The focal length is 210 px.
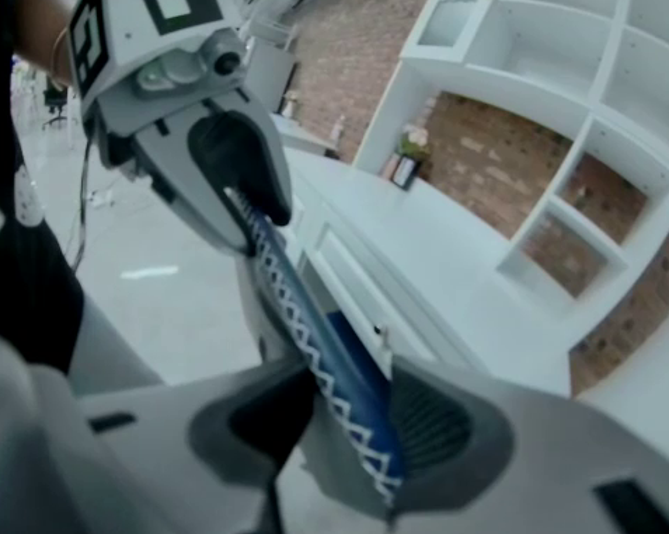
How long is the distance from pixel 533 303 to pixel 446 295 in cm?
39.4

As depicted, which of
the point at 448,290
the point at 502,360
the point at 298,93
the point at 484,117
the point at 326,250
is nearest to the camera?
the point at 502,360

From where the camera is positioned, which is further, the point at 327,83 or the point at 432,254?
the point at 327,83

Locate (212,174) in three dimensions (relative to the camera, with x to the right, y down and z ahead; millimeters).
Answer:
(-76, -56, 112)

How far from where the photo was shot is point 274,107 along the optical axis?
7.053ft

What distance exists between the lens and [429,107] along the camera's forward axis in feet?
2.67

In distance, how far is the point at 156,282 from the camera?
89.6 centimetres

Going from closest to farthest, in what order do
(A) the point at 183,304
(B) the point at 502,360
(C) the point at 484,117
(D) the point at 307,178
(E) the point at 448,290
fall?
1. (B) the point at 502,360
2. (E) the point at 448,290
3. (D) the point at 307,178
4. (C) the point at 484,117
5. (A) the point at 183,304

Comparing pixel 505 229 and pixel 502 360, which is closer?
pixel 502 360

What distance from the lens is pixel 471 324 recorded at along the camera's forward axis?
0.27 m

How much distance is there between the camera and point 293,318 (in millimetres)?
113

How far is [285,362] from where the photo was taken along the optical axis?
0.317ft

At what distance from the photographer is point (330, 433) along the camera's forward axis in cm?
10.1

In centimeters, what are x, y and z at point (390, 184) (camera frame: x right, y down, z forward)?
(25.9, -38.5, 90.4)

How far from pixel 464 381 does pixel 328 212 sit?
428mm

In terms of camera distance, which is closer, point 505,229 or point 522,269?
point 522,269

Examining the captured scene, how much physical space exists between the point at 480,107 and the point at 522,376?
102.2 cm

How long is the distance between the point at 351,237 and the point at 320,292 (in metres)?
0.37

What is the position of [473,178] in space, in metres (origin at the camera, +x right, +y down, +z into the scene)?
(0.588, -0.373, 0.736)

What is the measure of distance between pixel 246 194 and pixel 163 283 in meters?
1.10

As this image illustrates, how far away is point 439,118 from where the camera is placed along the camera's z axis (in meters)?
0.80

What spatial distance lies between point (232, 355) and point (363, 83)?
182.3 cm

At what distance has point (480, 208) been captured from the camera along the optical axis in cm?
73.1
